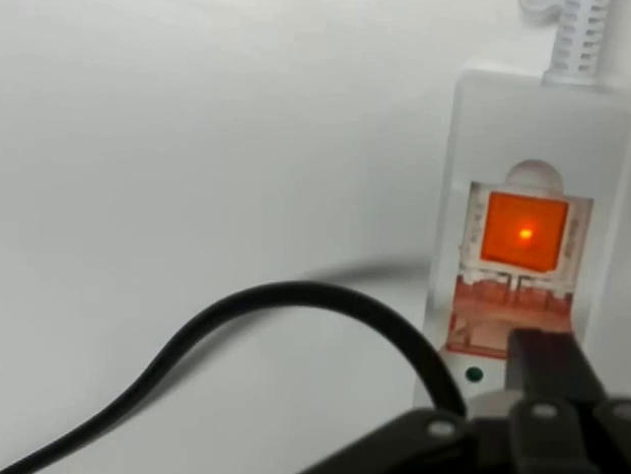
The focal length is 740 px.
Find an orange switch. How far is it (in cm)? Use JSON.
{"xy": [527, 219], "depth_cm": 20.4}
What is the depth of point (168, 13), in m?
0.23
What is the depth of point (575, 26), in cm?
19.8
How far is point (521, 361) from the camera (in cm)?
15.1
